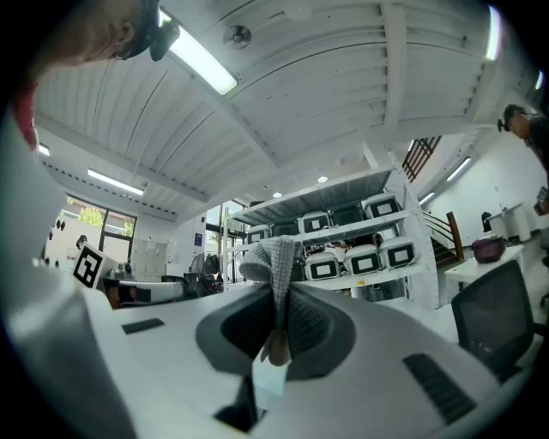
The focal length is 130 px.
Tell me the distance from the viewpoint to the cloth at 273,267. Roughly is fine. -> 0.10 m.
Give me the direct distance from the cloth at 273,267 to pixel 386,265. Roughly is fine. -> 1.22 m.
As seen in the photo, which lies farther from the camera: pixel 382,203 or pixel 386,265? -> Pixel 382,203.
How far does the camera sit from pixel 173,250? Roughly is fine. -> 3.22 m.
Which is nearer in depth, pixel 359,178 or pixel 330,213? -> Pixel 359,178.
